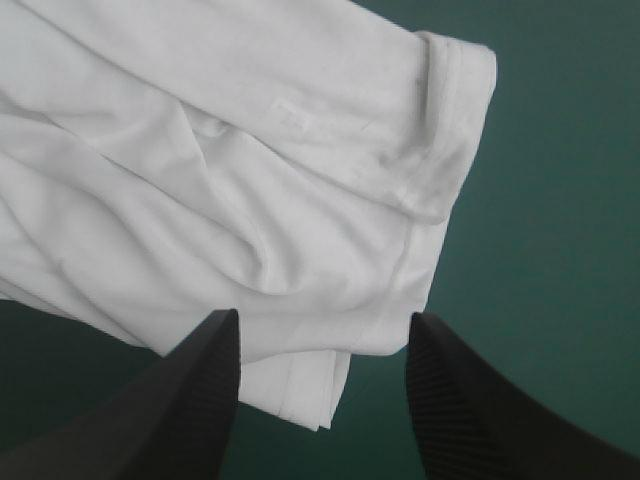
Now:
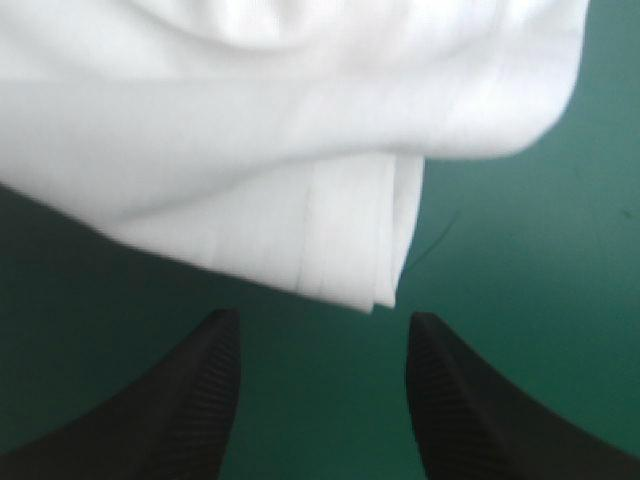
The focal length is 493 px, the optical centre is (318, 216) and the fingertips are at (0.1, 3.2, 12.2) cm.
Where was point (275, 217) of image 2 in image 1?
[273, 373]
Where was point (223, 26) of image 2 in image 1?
[261, 286]
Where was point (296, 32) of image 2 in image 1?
[295, 289]
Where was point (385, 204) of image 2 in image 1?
[330, 371]
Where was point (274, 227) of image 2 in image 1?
[272, 378]
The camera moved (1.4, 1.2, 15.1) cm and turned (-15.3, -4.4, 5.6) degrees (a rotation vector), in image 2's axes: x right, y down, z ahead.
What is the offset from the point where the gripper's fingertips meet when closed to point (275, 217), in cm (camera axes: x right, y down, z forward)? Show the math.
Match in image 1: (273, 373)
Lens distortion: small
Without the rotation = (273, 373) rotated by (15.3, 4.4, -5.6) degrees = (321, 238)
Shift in x = 321 − 275 = 46 px
Pixels from centre = 321 − 318 = 3 px
Depth = (focal length × move right − pixels from centre × move ahead) ÷ shift = (493 × 1.4 − 3 × 15.1) ÷ 46 = (690.2 − 45.3) ÷ 46 = 644.9 ÷ 46 = 14.0 cm
Right of the camera = (x − centre x) × depth ÷ focal length = (275 − 318) × 14.0 ÷ 493 = -1.2 cm
Down from the camera = (y − centre y) × depth ÷ focal length = (217 − 216) × 14.0 ÷ 493 = 0.0 cm
From the fingertips = (right, down, depth) − fingertips = (-1.2, 0.0, 14.0) − (0.1, 3.2, 12.2) = (-1.3, -3.2, 1.8) cm
If I closed now, would that point be between the fingertips? no
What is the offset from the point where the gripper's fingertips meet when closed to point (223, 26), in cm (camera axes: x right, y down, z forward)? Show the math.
Match in image 1: (261, 286)
Lens distortion: small
Without the rotation = (261, 286) rotated by (15.3, 4.4, -5.6) degrees = (300, 157)
Shift in y = 157 − 26 = 131 px
Pixels from centre = 157 − 216 = -59 px
Depth = (focal length × move down − pixels from centre × move ahead) ÷ shift = (493 × 1.2 − (-59) × 15.1) ÷ 131 = (591.6 − (-890.9)) ÷ 131 = 1482.5 ÷ 131 = 11.3 cm
Right of the camera = (x − centre x) × depth ÷ focal length = (223 − 318) × 11.3 ÷ 493 = -2.2 cm
Down from the camera = (y − centre y) × depth ÷ focal length = (26 − 216) × 11.3 ÷ 493 = -4.4 cm
From the fingertips = (right, down, depth) − fingertips = (-2.2, -4.4, 11.3) − (0.1, 3.2, 12.2) = (-2.3, -7.6, -0.9) cm
If I closed now, would that point be between the fingertips? no
